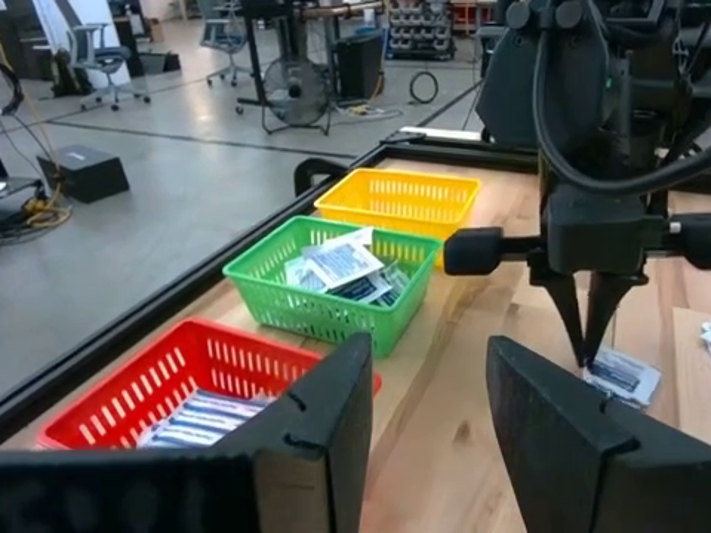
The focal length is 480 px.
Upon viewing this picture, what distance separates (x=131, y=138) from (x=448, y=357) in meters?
4.382

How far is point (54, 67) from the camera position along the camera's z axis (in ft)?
15.721

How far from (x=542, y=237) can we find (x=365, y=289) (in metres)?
0.144

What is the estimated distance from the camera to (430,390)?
338 millimetres

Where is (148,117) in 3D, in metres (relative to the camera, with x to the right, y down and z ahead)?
(-1.888, -1.366, 4.533)

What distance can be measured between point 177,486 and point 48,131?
4.920 meters

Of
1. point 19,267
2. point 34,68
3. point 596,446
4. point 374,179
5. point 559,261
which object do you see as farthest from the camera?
point 34,68

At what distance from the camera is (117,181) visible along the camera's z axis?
122.14 inches

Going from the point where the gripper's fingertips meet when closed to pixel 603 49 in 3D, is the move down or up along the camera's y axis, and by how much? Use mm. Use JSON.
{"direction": "up", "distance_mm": 120}

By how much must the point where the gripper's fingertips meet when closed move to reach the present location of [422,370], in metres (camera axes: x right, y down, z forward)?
(0.033, 0.058, 0.246)

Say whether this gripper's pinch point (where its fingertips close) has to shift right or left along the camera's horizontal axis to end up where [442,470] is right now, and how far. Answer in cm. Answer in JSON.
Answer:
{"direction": "right", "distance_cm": 3.4}

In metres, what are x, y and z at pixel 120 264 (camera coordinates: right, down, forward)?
(-1.083, -0.010, 2.293)

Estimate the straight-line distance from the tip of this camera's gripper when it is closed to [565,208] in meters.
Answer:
0.182

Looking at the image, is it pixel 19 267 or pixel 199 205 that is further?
pixel 199 205

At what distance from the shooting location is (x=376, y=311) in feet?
1.110

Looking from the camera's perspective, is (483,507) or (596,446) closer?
(596,446)

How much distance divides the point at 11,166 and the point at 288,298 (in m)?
3.850

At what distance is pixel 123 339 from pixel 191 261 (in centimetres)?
194.8

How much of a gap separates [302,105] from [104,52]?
229.7 cm

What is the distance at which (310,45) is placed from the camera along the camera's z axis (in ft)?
14.459

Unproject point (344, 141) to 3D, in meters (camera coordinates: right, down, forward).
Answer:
(-0.079, -0.951, 3.673)

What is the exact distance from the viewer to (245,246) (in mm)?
509

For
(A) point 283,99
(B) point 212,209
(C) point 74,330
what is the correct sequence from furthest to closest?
(A) point 283,99 > (B) point 212,209 > (C) point 74,330

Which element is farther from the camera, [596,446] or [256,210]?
[256,210]

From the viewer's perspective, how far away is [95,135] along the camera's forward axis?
4159 millimetres

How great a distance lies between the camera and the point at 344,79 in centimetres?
431.8

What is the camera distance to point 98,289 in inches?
83.61
